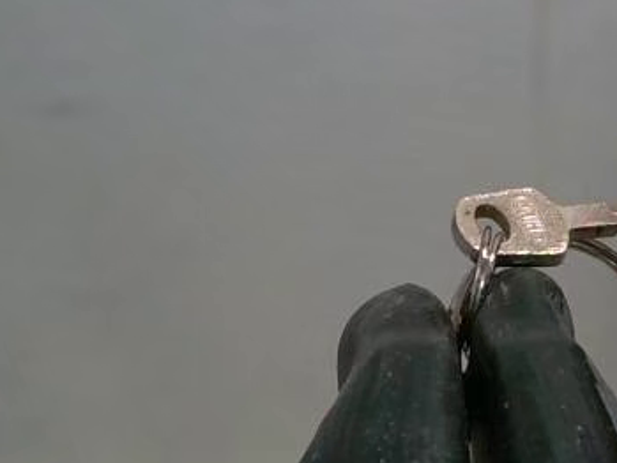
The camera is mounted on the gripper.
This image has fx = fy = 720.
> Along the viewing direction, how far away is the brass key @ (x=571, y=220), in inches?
4.0 inches
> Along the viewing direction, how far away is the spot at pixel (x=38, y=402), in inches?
33.9 inches
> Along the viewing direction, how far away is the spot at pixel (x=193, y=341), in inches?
32.9 inches
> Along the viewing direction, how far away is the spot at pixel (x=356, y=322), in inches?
3.5 inches
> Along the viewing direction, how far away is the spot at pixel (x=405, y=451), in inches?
2.4 inches
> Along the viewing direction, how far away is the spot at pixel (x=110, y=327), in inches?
32.6 inches
